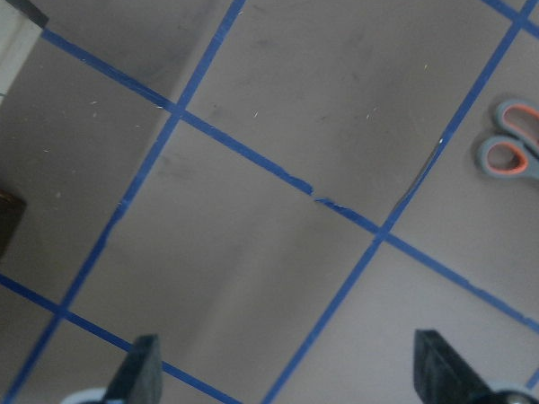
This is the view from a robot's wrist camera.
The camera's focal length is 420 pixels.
Q: Before approaching the handle near 525,165, how far must I move horizontally and vertically to be lined up?
(A) left: 25cm, down: 6cm
(B) left: 25cm, up: 6cm
(C) right: 25cm, up: 6cm
(D) right: 25cm, down: 6cm
A: C
Q: Along the gripper's pointing direction, how far is the fingertip plane from the handle near 525,165?
(A) 26cm
(B) 14cm
A: A
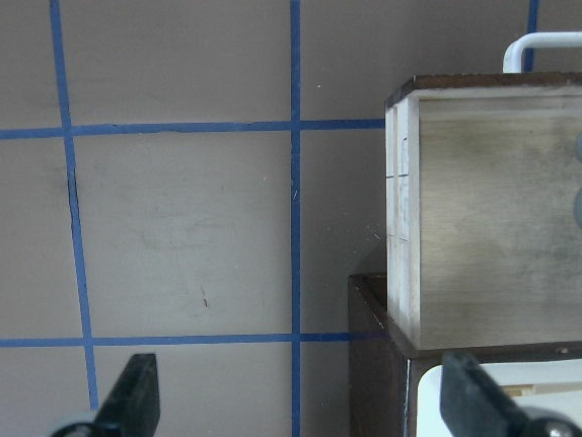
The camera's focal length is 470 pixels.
Q: Before approaching the white bar handle, how far must I move horizontally and vertically to be lined up?
(A) right: 18cm, down: 14cm
(B) left: 18cm, up: 14cm
(C) right: 18cm, up: 14cm
(D) left: 18cm, down: 14cm
A: C
Q: Along the gripper's pointing direction, how far is the fingertip plane from the white bar handle?
(A) 22cm
(B) 14cm
A: A
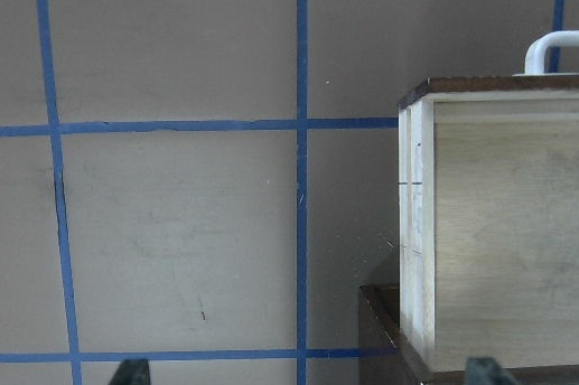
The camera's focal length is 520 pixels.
Q: Before approaching the white bar handle, how far must I move horizontally and vertically to be lined up?
(A) left: 19cm, down: 13cm
(B) left: 19cm, up: 13cm
(C) right: 19cm, up: 13cm
(D) right: 19cm, down: 13cm
A: C
Q: Along the gripper's pointing direction, how far is the fingertip plane from the white bar handle?
(A) 15cm
(B) 23cm
(C) 36cm
A: B
